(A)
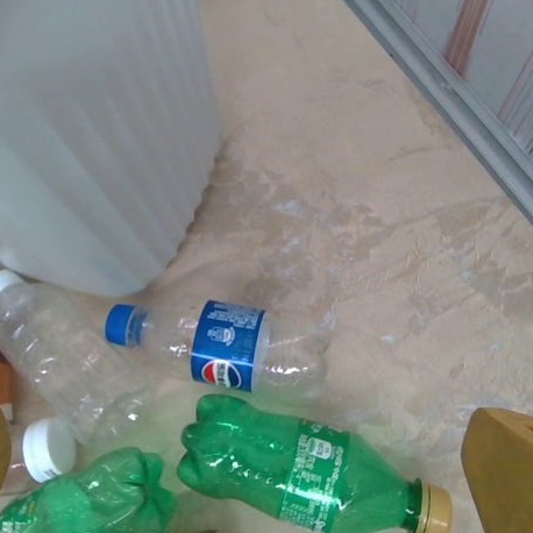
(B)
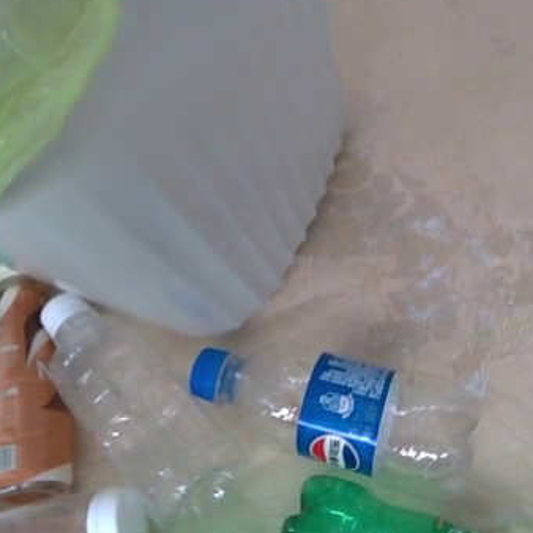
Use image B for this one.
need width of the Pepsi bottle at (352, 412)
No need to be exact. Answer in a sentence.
The Pepsi bottle at (352, 412) measures 2 inches across.
